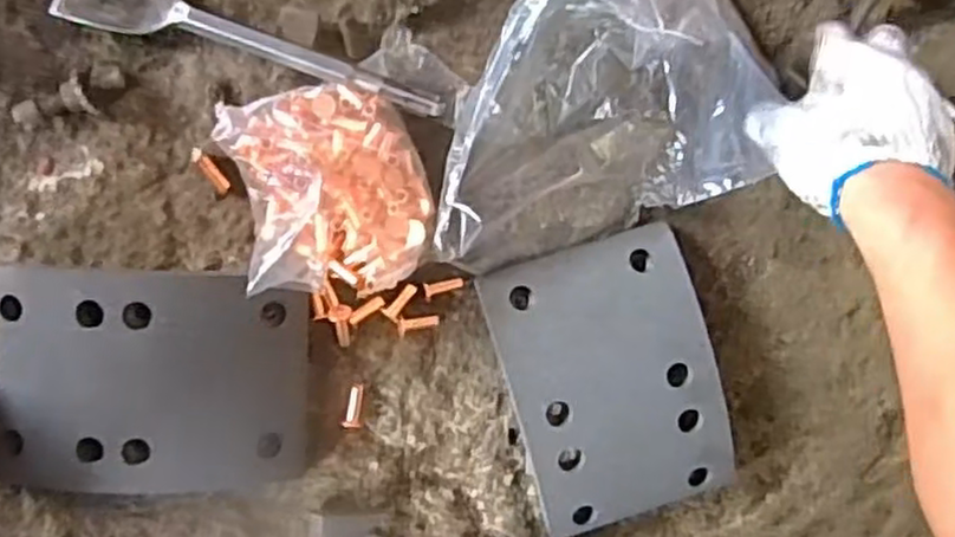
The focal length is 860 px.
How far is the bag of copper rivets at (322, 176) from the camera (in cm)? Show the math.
Edges: (219, 147), (416, 149)
Real size ≈ 11.7 cm
Apparent size = √((416 - 219)² + (149 - 147)²) = 197 px
Depth = focal length · real size / apparent size = 860 · 11.7 / 197 = 51.1 cm
